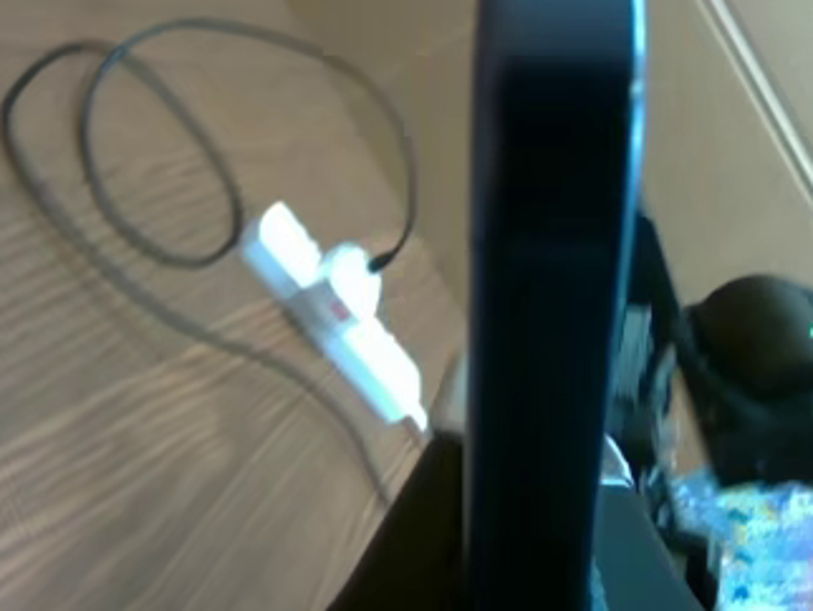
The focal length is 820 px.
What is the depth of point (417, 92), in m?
1.027
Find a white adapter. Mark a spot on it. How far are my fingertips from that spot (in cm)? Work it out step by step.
Where the fingertips would meet: pixel (478, 479), depth ≈ 9.5 cm
White adapter: pixel (324, 289), depth ≈ 61.8 cm
Ahead = object depth - fingertip depth = 61.8 - 9.5 = 52.3 cm
Right of the fingertips ≈ -12.1 cm
Down from the fingertips ≈ 4.2 cm
Straight-line distance = sqrt(ahead^2 + right^2 + down^2) = sqrt(52.3^2 + (-12.1)^2 + 4.2^2) = 53.8 cm
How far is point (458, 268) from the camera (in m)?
1.044
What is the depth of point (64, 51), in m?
0.538
